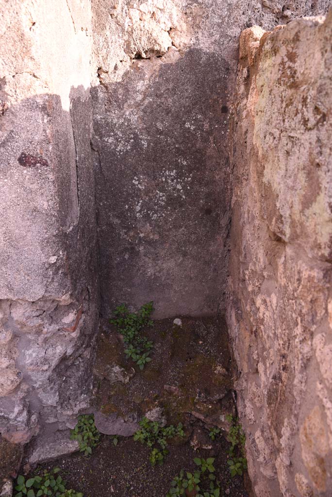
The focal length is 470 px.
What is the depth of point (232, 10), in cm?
168.7
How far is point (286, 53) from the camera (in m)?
1.354
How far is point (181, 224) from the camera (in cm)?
191.4
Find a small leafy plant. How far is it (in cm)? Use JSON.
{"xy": [133, 332], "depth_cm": 201.9}
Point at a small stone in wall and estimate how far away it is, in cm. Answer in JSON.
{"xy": [31, 160], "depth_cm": 150.6}
